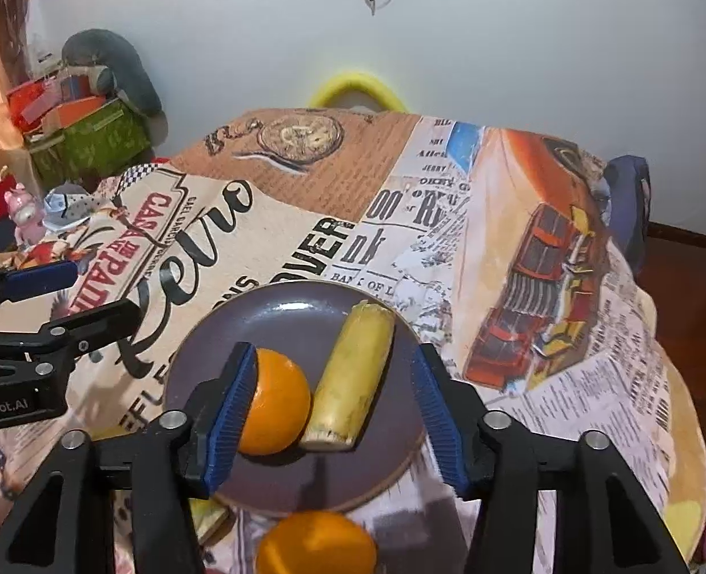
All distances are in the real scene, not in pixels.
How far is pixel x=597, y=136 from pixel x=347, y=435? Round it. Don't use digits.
one hundred forty-one centimetres
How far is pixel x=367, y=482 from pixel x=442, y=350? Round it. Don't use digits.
twelve centimetres
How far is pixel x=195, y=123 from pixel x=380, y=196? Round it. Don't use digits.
one hundred thirty-one centimetres
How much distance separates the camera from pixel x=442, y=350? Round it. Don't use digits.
twenty-eight centimetres
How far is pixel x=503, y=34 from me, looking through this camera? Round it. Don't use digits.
eighty-eight centimetres
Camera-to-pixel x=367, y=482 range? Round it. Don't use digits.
nineteen centimetres
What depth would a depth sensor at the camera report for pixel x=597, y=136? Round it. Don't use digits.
one hundred three centimetres
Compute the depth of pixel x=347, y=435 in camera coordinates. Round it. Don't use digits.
twenty centimetres
